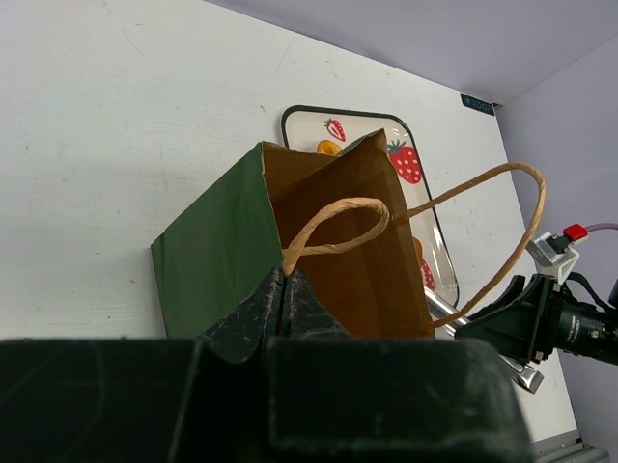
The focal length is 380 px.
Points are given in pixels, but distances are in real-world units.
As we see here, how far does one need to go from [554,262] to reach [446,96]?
0.484m

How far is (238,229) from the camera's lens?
231 mm

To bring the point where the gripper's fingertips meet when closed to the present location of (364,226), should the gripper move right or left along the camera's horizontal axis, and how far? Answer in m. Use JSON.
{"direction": "right", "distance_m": 0.051}

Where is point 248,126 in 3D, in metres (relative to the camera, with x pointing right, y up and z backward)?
(-0.076, 0.155, -0.541)

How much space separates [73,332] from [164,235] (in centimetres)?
13.2

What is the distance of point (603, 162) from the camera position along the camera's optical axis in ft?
2.349

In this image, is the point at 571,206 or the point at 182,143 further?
the point at 571,206

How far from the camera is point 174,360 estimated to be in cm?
3.3

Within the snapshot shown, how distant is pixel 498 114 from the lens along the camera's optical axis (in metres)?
0.904

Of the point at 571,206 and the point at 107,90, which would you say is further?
the point at 571,206

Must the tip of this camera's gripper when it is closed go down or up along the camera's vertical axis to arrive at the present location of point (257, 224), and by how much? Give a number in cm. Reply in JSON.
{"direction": "up", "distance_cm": 2.3}

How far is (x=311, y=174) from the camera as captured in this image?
0.270 metres

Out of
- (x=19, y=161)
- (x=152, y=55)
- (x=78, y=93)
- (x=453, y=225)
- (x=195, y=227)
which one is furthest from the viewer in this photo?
(x=453, y=225)

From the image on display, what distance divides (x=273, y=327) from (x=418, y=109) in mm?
738

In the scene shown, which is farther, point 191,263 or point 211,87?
point 211,87

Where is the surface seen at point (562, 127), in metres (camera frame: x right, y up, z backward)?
(0.543, 0.224, -0.781)

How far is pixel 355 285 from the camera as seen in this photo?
0.935 ft

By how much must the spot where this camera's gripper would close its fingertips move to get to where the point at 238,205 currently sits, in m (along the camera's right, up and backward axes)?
(-0.033, 0.035, -0.081)

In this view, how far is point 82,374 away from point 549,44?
3.033 ft

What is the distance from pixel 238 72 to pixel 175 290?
1.176ft

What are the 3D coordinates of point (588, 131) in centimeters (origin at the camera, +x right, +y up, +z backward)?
(56.6, 20.5, -74.0)

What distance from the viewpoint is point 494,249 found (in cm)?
72.5

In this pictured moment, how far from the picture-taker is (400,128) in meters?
0.686

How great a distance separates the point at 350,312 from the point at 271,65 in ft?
1.489

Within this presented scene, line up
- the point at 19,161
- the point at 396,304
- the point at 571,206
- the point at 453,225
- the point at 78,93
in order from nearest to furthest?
the point at 396,304 → the point at 19,161 → the point at 78,93 → the point at 453,225 → the point at 571,206

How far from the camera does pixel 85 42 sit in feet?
1.526

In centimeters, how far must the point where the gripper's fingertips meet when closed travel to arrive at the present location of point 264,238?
5.9
